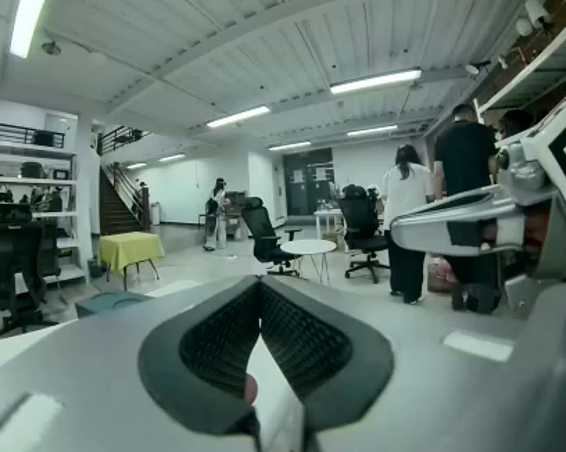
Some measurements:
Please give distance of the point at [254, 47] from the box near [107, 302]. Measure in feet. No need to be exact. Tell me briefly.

About 9 ft apart.

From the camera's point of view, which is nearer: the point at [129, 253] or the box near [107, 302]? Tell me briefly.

The box near [107, 302] is in front.

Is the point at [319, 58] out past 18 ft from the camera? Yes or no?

No.

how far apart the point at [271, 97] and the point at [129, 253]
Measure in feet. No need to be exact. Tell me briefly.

Roughly 11 ft.

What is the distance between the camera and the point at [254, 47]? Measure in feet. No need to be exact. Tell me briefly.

The camera is 6 ft from the point at [254, 47].

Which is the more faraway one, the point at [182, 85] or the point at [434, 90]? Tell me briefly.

The point at [434, 90] is further.

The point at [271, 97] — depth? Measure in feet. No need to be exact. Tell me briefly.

Looks like 11 ft.

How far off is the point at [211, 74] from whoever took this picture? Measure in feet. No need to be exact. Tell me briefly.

It's 8 ft away.

